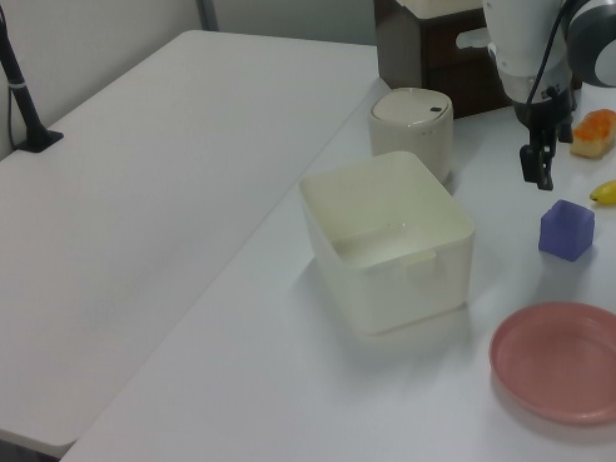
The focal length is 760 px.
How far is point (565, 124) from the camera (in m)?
1.103
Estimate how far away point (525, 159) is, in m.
1.019
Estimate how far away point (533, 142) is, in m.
1.017
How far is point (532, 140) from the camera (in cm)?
102.0
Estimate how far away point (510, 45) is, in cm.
89.5
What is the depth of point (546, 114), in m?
0.984
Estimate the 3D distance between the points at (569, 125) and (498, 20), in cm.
27.9
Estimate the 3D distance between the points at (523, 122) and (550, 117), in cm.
3.9
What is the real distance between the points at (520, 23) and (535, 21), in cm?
1.7
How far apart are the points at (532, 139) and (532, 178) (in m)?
0.055
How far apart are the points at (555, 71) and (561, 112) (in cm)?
7.6
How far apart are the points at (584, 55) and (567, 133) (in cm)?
30.7
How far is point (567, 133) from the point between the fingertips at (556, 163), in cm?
4.7
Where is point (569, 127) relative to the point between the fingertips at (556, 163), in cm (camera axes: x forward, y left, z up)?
-1.0, -1.6, 5.2
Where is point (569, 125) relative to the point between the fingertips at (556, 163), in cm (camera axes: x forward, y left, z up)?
-1.2, -1.5, 5.3
